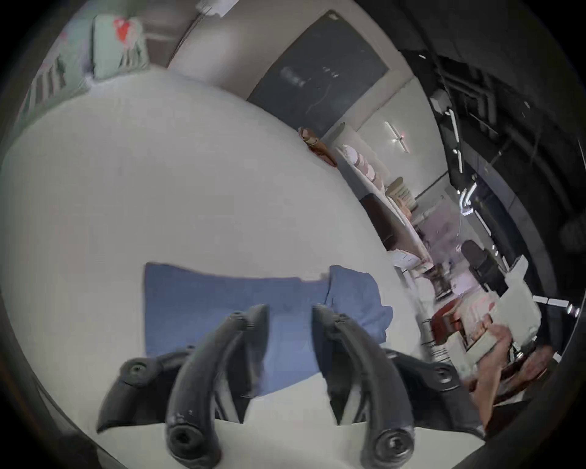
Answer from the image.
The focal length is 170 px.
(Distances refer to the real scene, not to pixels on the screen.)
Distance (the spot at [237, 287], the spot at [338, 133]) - 3.2 m
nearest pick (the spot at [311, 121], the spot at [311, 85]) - The spot at [311, 85]
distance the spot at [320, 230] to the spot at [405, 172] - 4.7 m
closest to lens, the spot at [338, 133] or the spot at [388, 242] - The spot at [388, 242]
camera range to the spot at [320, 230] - 0.4 m
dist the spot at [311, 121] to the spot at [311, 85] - 0.7 m
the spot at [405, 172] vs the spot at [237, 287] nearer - The spot at [237, 287]
